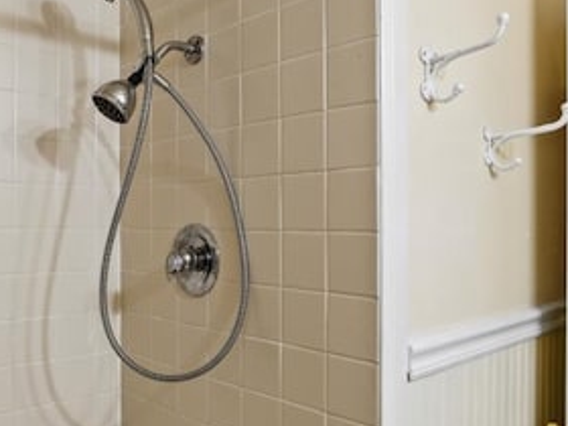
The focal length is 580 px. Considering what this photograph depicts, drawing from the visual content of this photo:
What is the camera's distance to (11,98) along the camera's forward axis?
119cm

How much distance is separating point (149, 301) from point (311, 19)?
28.1 inches

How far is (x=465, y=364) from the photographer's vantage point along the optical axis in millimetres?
1139

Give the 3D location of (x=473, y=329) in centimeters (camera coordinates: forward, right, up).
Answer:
(116, 36, -22)

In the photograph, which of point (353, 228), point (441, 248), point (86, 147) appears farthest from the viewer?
point (86, 147)

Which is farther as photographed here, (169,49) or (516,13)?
(516,13)

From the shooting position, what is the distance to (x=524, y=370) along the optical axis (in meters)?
1.37

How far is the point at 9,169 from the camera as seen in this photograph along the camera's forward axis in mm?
1185

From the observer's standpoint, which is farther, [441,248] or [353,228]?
[441,248]

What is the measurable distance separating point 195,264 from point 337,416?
0.41 metres

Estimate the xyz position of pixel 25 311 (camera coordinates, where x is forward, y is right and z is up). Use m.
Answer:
(1.21, -0.57, -0.22)

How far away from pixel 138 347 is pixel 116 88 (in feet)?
2.07

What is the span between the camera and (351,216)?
0.93 metres

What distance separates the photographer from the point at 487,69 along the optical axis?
1256 mm

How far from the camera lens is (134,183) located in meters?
1.34

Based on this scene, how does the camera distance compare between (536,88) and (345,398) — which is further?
(536,88)

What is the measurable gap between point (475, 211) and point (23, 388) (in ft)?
3.36

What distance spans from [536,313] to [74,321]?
107 cm

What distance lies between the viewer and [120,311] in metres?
1.38

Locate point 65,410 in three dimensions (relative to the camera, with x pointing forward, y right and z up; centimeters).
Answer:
(128, -51, -46)

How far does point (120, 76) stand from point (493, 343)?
103 centimetres

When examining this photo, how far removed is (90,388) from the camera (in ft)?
4.35

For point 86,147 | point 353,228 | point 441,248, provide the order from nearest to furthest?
point 353,228 < point 441,248 < point 86,147
